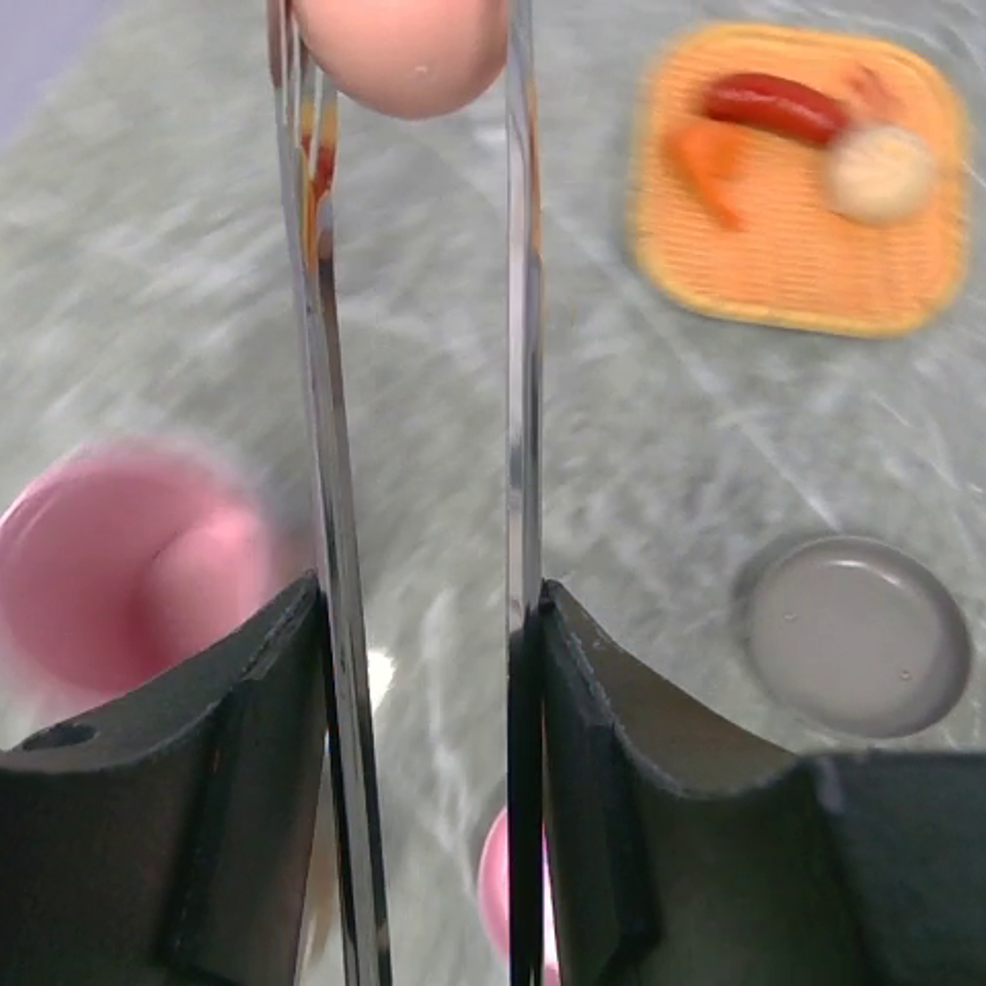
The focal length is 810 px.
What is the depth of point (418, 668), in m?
0.45
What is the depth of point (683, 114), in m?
0.50
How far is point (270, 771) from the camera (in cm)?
9.2
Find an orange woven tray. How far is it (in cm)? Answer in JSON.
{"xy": [804, 268], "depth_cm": 48.3}
